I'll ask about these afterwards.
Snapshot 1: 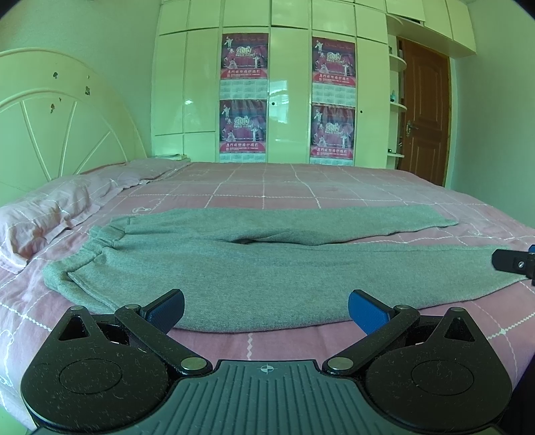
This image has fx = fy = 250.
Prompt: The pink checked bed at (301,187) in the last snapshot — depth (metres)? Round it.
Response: 0.8

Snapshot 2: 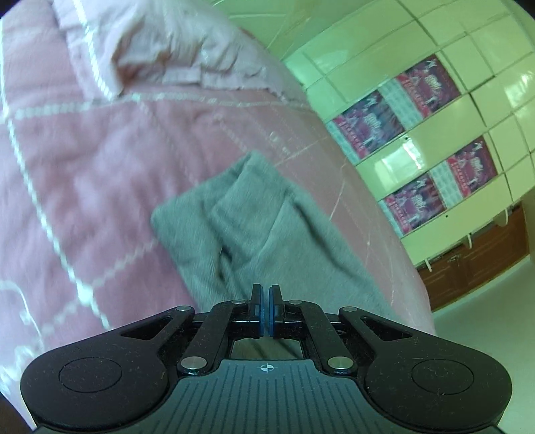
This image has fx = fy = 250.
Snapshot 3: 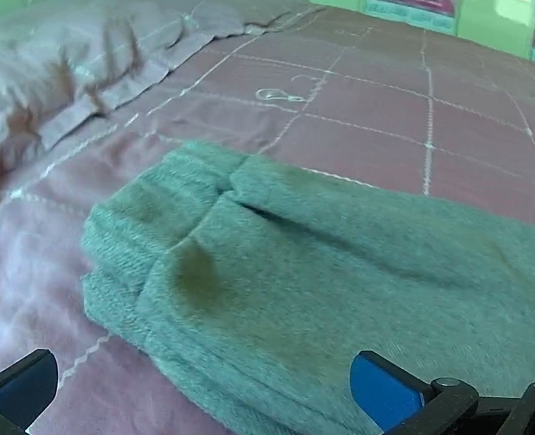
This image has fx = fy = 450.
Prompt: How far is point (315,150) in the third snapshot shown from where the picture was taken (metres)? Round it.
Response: 0.4

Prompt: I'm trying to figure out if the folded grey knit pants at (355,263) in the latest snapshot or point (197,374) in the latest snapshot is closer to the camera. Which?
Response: point (197,374) in the latest snapshot

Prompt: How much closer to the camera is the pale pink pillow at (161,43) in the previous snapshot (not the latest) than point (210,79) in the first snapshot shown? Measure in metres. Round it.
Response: 1.5

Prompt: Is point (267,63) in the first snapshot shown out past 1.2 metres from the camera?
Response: Yes

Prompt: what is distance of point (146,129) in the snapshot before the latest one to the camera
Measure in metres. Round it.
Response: 0.2

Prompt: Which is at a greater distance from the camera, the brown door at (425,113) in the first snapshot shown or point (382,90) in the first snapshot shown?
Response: brown door at (425,113) in the first snapshot shown

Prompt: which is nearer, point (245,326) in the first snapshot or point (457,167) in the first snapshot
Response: point (245,326) in the first snapshot

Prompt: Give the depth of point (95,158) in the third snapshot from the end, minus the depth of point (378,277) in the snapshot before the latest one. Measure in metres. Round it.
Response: 0.5

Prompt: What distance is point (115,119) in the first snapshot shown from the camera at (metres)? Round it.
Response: 1.2

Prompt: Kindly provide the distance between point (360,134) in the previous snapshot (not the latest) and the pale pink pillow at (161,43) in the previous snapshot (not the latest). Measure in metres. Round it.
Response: 1.8

